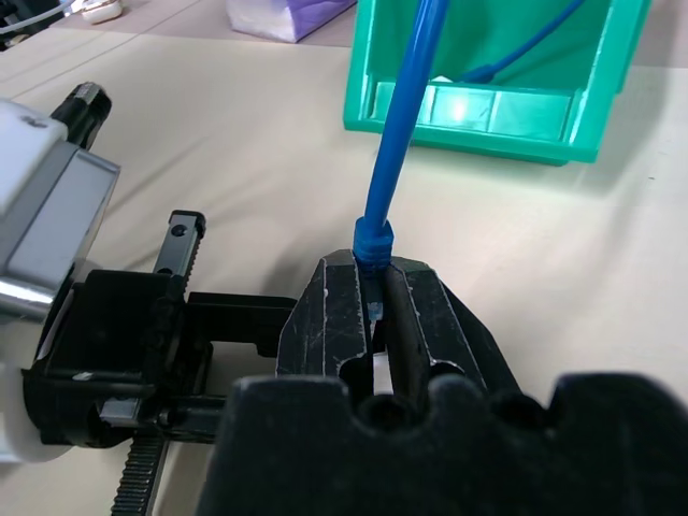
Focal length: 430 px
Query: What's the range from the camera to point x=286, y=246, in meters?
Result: about 0.216 m
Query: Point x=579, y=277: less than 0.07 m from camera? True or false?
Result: false
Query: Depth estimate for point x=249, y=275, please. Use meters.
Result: about 0.207 m
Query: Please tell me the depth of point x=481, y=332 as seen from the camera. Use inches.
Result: about 2.9 in
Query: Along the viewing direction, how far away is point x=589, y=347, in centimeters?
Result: about 15.2 cm
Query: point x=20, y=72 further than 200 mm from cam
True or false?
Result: true
